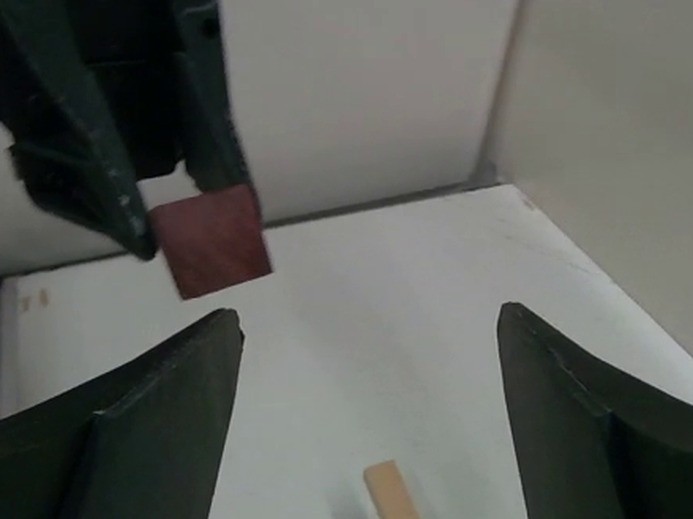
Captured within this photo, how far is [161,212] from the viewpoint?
19.1 centimetres

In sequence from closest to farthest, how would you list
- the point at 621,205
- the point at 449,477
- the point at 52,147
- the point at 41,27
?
the point at 41,27
the point at 52,147
the point at 449,477
the point at 621,205

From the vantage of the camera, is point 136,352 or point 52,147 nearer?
point 52,147

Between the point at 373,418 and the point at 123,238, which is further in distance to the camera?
the point at 373,418

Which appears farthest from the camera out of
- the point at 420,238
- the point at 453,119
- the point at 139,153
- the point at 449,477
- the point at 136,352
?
the point at 453,119

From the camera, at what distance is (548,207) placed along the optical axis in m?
0.896

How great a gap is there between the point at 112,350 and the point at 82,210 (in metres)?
0.477

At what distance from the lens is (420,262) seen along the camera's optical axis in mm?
809

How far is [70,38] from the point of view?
0.700 ft

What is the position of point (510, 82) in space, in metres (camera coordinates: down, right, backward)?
(-0.269, 0.250, -0.925)

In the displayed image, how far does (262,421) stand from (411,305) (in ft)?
0.758

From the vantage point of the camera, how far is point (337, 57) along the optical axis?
824 mm

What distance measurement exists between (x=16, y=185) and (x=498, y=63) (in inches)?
26.81

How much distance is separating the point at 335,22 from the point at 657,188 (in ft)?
1.462

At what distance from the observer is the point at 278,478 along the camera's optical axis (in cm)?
56.7

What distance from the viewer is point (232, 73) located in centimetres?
78.5

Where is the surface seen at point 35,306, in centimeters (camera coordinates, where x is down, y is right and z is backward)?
(5.2, -34.6, -72.1)

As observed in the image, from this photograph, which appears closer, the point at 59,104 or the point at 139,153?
the point at 59,104

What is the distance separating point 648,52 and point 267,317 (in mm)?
525

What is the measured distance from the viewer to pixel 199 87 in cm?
23.8

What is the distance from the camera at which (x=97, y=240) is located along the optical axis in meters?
0.862

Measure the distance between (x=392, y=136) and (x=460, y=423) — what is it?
1.579ft

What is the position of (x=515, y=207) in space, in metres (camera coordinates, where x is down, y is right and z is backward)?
(-0.078, 0.253, -0.917)
